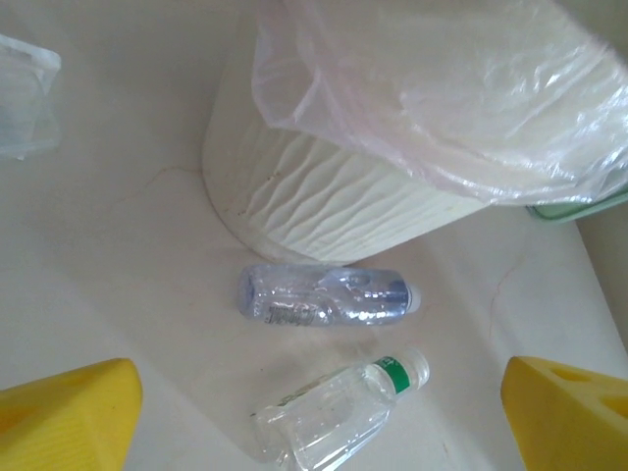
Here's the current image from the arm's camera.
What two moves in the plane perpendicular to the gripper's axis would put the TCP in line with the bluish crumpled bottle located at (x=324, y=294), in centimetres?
Right: 0.5 cm, down: 12.1 cm.
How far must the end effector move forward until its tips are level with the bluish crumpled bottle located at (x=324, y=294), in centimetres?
About 21.2 cm.
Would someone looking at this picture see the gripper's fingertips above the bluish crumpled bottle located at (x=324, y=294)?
No.
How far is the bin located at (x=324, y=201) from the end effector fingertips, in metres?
About 0.172 m.
